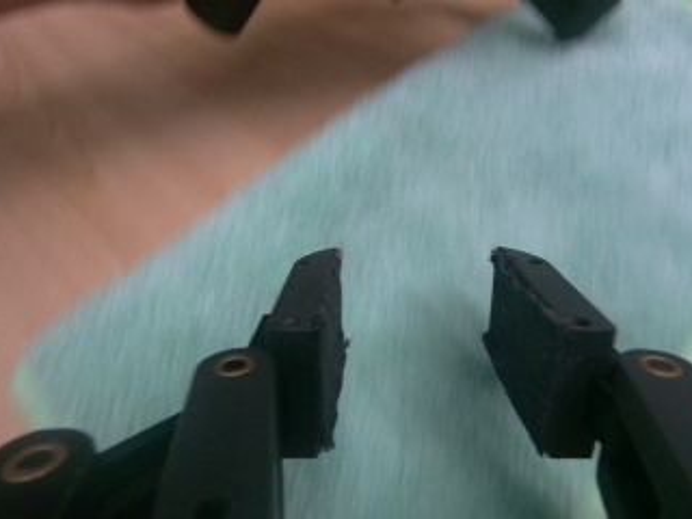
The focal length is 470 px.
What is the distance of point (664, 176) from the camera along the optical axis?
141mm

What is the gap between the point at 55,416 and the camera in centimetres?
13.2

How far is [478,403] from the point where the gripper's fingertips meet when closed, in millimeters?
34

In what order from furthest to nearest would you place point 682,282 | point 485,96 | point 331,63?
point 331,63 > point 485,96 > point 682,282

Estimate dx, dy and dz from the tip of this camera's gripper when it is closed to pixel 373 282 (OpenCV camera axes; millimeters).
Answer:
(-8, 0, 26)

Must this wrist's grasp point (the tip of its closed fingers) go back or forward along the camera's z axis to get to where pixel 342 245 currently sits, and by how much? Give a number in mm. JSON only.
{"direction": "forward", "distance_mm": 35}

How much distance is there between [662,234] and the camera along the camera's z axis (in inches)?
5.12

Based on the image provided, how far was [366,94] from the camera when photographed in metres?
0.184

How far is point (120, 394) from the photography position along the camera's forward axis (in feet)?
0.435

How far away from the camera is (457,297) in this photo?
0.429 ft

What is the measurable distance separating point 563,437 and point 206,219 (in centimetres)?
12.9

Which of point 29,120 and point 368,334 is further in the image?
point 29,120

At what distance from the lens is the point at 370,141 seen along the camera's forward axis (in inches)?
6.67

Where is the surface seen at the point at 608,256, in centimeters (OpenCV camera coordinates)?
(7.5, -0.1, 13.0)

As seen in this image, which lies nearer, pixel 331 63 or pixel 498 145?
pixel 498 145

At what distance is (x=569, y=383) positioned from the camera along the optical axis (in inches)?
2.62

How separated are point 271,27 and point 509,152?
0.433 feet

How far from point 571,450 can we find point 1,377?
0.152 m

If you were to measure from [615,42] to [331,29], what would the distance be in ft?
0.391

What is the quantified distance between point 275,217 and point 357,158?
36mm

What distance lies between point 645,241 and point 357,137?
100mm

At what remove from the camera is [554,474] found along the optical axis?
9.4cm

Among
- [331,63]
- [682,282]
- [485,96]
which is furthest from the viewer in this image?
[331,63]

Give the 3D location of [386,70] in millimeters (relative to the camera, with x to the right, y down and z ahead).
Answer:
(17, -77, 190)

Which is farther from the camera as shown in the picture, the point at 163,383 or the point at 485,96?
the point at 485,96

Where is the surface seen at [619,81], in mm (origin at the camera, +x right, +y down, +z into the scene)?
(101, -66, 166)

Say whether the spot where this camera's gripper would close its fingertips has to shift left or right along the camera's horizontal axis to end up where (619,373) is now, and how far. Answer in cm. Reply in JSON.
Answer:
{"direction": "right", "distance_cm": 2.1}
